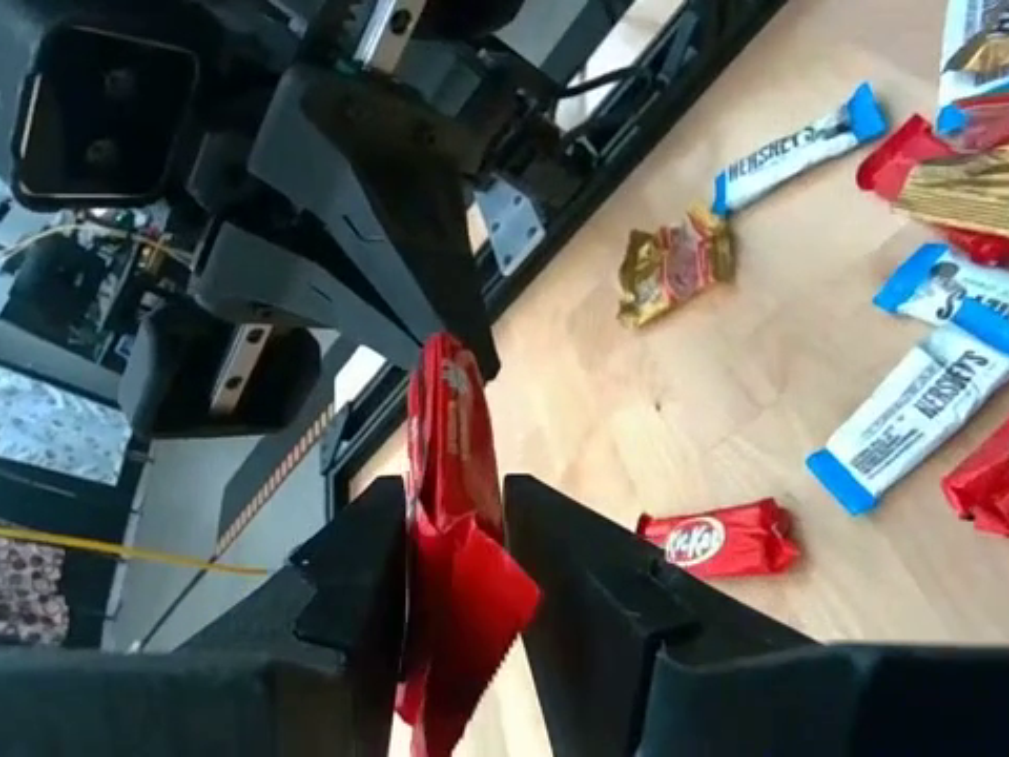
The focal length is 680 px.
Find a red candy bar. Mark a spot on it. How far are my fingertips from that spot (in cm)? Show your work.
Where the fingertips would meet: pixel (469, 504), depth ≈ 11.0 cm
Red candy bar: pixel (726, 543), depth ≈ 31.5 cm
Forward = object depth − fingertip depth = 31.5 − 11.0 = 20.5 cm
Right of the fingertips ≈ 13.9 cm
Down from the fingertips ≈ 5.5 cm
Total distance = √(forward² + right² + down²) = √(20.5² + 13.9² + 5.5²) = 25.4 cm
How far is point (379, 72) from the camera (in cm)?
17.7
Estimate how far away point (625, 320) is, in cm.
44.1
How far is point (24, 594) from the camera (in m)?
4.312
